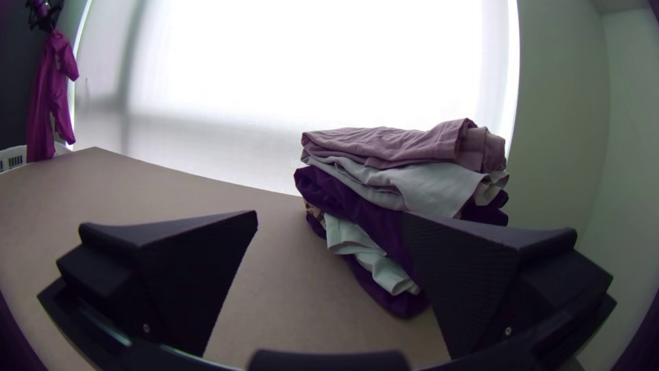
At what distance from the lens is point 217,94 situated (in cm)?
62.3

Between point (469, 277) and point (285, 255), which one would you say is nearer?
point (469, 277)

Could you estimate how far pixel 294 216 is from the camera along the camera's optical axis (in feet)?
1.499

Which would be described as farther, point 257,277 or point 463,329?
point 257,277

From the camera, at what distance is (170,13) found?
55.4cm

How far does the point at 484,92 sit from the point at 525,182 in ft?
1.207

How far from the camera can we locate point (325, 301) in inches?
9.44

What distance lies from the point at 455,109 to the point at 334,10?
1.494 feet

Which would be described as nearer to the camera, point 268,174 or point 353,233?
point 353,233

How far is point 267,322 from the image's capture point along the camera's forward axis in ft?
0.633

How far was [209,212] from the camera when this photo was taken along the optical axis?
39.4cm

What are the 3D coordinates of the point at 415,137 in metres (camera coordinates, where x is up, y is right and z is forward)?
(0.027, 0.112, 0.294)

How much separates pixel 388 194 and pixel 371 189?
27mm

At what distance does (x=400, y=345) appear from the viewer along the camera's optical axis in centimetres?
17.7

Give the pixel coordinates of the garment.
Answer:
[51,97]

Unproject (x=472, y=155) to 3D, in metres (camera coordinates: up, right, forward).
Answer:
(0.002, 0.167, 0.242)

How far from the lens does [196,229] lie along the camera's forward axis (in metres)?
0.061

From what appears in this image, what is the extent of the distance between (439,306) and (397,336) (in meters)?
0.185
